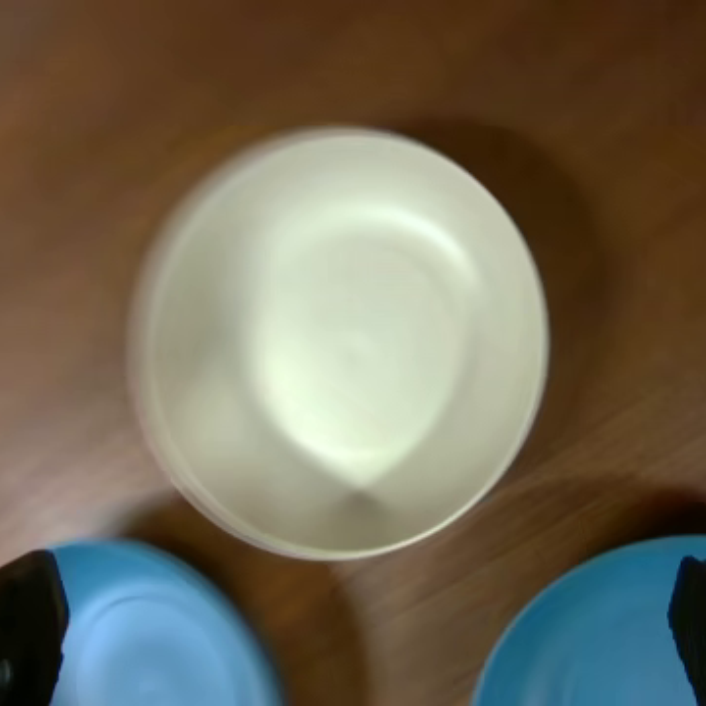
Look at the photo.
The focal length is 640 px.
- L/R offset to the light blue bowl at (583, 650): 9.4 cm to the right.
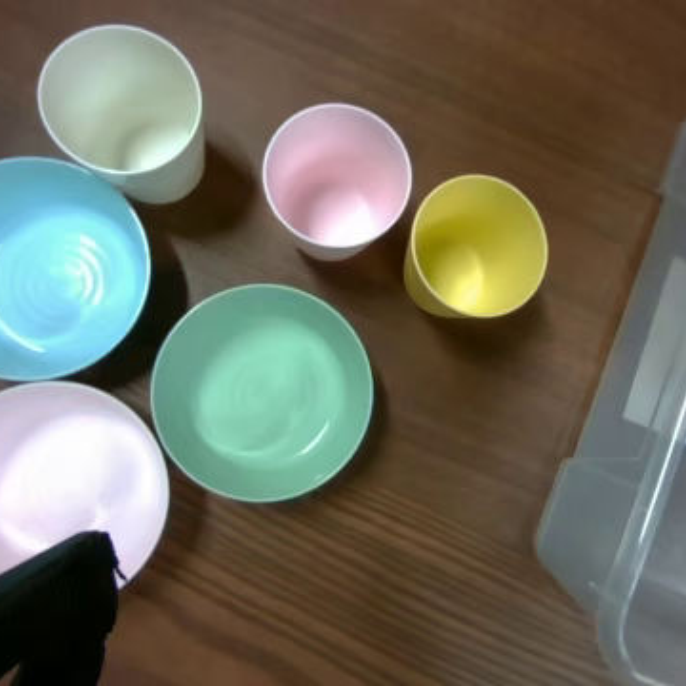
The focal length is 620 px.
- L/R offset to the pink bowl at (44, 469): 21.4 cm to the left.
